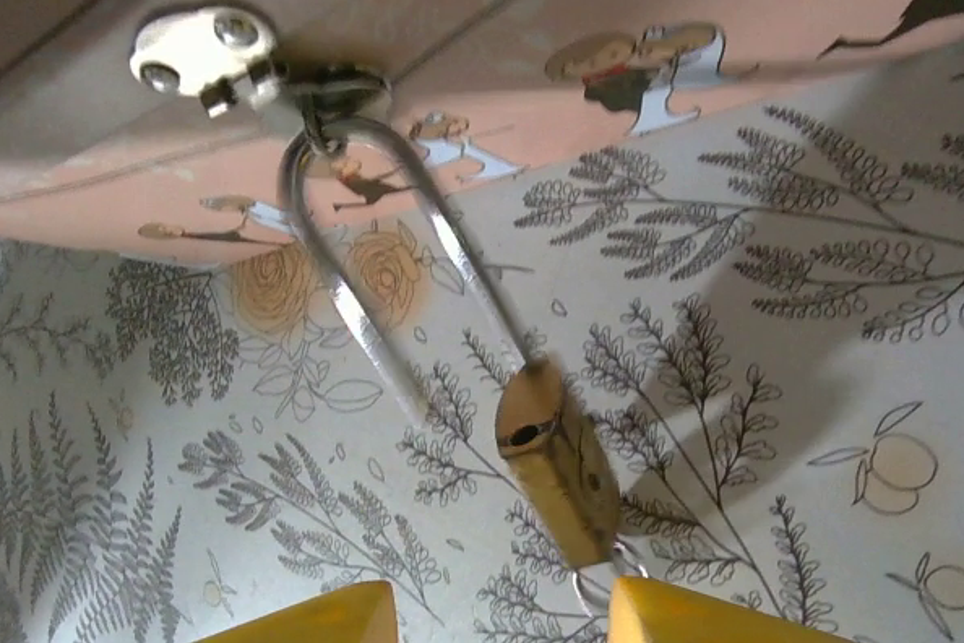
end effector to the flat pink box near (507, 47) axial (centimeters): 3.4
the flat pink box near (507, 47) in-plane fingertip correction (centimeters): right 0.1 / up 7.5
